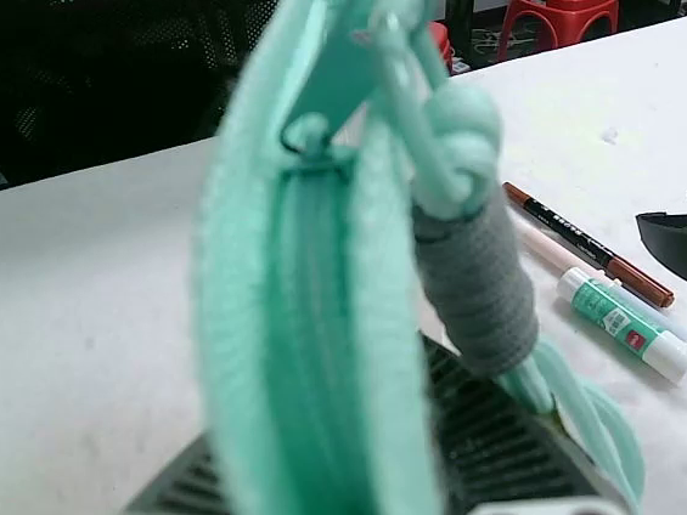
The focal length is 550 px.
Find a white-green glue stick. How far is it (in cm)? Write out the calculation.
Pixel: (673, 358)
Edge pixels: (616, 339), (636, 313)
Apparent size = √((636 − 616)² + (339 − 313)²) = 33 px
Real size ≈ 1.9 cm
Distance from the camera = focal length × real size ÷ apparent size = 550 × 1.9 ÷ 33 = 31.7 cm
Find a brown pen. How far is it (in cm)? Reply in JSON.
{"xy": [592, 249], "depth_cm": 38.4}
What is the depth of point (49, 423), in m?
0.33
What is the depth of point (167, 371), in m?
0.35
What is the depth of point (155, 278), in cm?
40.8
